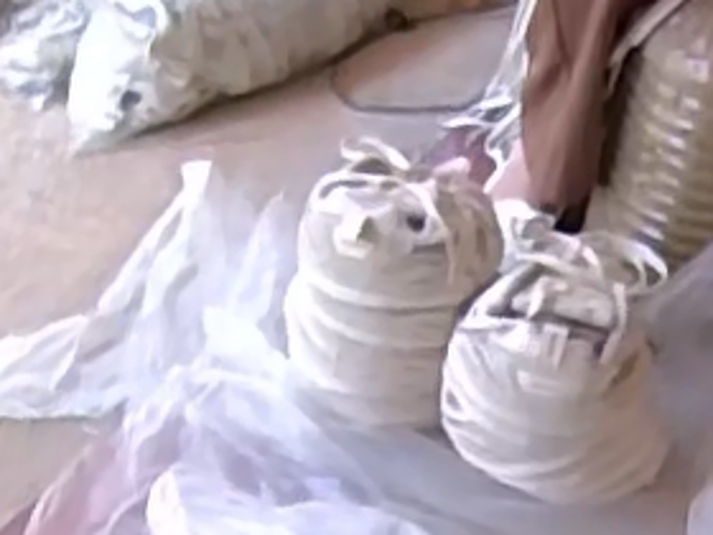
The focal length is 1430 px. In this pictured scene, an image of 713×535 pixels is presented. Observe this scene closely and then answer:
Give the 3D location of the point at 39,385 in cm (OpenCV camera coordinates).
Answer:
(-28.0, 10.5, 125.0)

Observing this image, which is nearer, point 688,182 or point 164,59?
point 688,182

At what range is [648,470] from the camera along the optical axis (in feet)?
3.787

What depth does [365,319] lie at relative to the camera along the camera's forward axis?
3.531 feet

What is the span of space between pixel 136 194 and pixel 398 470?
52.4 centimetres

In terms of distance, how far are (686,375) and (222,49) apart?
65.3 cm

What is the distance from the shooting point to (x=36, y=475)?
3.959ft

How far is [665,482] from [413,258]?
312mm

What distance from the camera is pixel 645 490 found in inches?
46.03

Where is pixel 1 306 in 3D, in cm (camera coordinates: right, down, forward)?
(-35.1, 4.0, 139.2)

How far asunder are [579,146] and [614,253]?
8.59 inches

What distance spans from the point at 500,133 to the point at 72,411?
567 mm

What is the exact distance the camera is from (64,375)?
1.269m

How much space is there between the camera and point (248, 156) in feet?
5.142

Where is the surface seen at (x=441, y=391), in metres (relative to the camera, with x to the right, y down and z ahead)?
(0.062, 0.092, 1.090)

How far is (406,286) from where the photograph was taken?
1.048 m

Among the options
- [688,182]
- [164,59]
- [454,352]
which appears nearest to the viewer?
[454,352]

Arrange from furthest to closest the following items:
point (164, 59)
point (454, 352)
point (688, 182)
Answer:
point (164, 59) > point (688, 182) > point (454, 352)

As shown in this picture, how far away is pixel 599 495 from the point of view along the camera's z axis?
1135 millimetres

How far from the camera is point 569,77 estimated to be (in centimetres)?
127.1

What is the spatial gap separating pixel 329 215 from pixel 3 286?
49.6 centimetres
